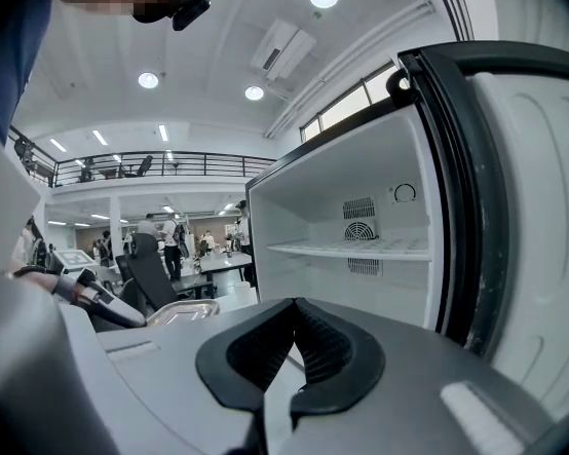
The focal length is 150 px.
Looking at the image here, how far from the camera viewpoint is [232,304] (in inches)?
26.96

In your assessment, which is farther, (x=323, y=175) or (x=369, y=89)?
(x=369, y=89)

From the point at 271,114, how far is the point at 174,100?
3147 mm

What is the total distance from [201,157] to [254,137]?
1.95m

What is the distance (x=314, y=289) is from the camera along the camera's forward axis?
496mm

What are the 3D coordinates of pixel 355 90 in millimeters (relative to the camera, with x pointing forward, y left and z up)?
(2752, -1666, 3284)

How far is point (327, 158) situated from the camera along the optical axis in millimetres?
215

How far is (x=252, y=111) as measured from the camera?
4.39 metres

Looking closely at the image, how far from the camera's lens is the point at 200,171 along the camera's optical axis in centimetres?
425.1

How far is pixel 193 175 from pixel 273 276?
193.51 inches

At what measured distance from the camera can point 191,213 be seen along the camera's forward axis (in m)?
5.01

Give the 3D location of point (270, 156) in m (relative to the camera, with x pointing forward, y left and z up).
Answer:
(5.277, 0.517, 2.545)

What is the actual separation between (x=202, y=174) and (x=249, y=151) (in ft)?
5.60

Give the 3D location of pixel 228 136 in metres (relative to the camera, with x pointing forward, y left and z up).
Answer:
(4.543, 1.874, 2.993)

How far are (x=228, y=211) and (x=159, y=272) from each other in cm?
476.1

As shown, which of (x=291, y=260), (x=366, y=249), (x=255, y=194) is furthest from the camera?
(x=291, y=260)

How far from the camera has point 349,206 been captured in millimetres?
379

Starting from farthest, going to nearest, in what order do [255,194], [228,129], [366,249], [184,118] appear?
[228,129] > [184,118] > [255,194] > [366,249]

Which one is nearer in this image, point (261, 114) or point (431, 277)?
point (431, 277)

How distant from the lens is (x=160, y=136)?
11.430ft

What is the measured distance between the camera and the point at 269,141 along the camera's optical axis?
5244 millimetres

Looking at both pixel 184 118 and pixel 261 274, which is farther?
pixel 184 118
